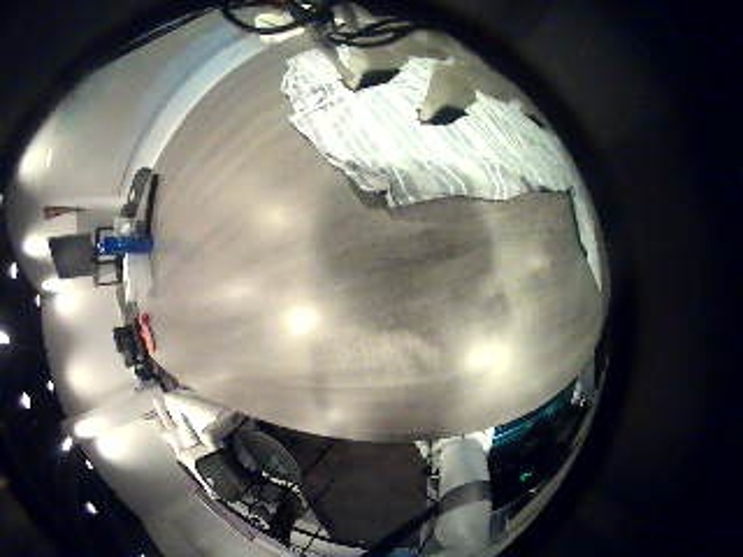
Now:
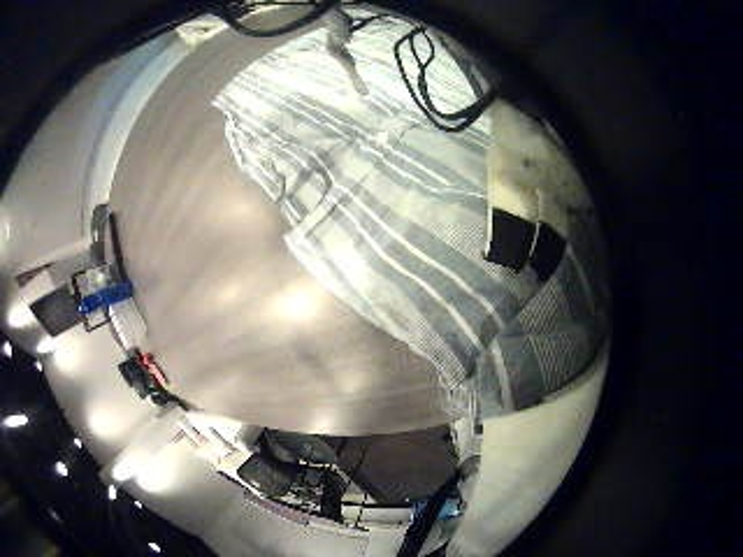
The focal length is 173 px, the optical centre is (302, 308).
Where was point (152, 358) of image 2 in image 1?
[147, 320]
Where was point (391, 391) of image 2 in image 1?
[377, 382]
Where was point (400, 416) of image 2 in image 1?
[382, 420]
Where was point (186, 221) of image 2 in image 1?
[224, 188]
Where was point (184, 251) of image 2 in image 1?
[213, 214]
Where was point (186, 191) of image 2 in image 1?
[232, 163]
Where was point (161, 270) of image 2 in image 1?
[186, 230]
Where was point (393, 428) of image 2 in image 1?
[371, 435]
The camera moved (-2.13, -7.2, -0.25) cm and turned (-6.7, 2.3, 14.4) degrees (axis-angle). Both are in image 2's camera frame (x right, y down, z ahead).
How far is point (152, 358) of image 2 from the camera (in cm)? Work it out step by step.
In image 1: (147, 320)
Lens distortion: too large to triangulate
Depth ≈ 67.8 cm
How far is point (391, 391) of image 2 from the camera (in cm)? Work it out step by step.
In image 1: (377, 382)
Lens distortion: too large to triangulate
Depth ≈ 21.6 cm
